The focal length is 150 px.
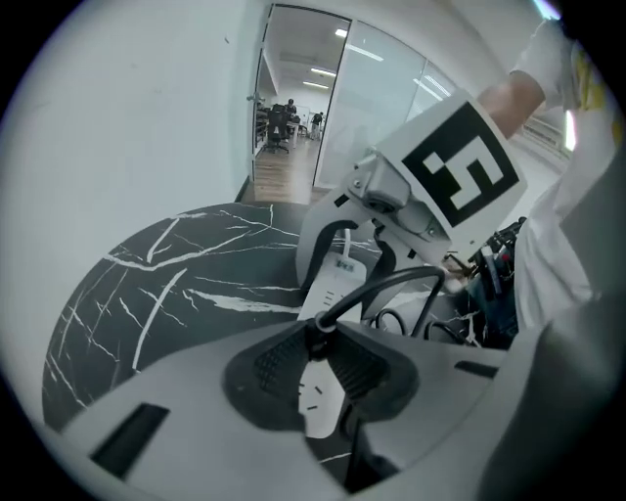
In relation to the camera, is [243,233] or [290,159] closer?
[243,233]

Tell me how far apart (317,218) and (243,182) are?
1.805 meters

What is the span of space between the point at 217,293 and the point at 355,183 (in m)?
0.190

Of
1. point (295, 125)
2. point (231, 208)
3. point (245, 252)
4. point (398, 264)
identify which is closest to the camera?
point (398, 264)

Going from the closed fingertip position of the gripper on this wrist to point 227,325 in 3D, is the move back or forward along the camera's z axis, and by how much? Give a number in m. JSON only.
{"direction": "forward", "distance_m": 0.028}

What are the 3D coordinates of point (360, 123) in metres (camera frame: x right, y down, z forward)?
(0.628, -1.703, 1.543)

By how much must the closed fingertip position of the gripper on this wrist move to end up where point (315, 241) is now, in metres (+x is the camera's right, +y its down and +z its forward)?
(-0.006, -0.064, 0.033)

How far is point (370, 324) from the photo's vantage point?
0.161 meters

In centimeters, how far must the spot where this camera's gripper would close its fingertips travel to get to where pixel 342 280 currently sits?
6.7

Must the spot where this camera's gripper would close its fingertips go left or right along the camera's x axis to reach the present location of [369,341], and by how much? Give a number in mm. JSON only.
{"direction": "right", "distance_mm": 24}

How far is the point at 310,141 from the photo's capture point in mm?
4142

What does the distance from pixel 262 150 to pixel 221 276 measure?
162.17 inches

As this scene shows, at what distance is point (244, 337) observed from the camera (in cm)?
7.5

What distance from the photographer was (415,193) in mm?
73

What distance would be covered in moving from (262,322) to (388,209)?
16.2 cm

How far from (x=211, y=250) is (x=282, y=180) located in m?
2.206

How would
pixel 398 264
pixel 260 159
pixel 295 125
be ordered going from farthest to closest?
pixel 295 125
pixel 260 159
pixel 398 264

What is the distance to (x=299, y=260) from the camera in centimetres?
15.6

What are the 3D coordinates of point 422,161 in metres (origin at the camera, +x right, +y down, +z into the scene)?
(0.061, -0.050, 0.064)

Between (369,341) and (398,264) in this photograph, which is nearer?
(369,341)

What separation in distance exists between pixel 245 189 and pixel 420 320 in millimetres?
2029

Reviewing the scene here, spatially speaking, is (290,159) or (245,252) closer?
(245,252)

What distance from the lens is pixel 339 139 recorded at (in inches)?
66.11

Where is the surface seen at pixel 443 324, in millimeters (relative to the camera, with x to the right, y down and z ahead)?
(212, 118, 178)

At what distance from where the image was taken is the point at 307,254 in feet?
0.493

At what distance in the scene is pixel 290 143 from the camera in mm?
3617

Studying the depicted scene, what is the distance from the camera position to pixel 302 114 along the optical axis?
11.091 ft
